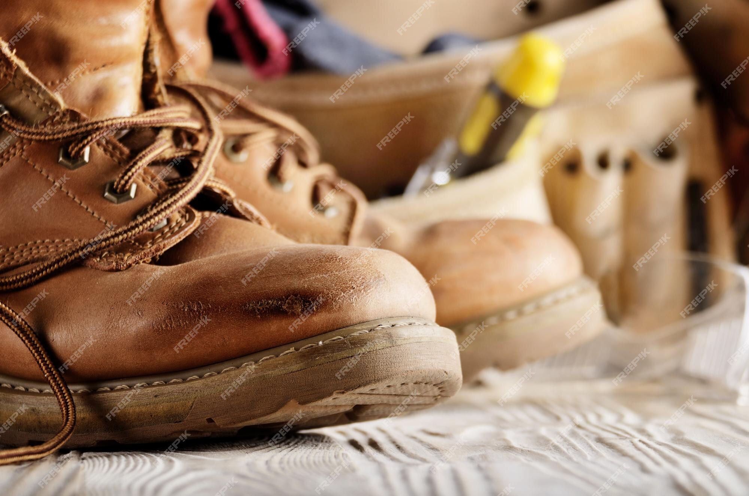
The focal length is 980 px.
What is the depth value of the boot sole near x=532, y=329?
Estimated at 41.9 centimeters.

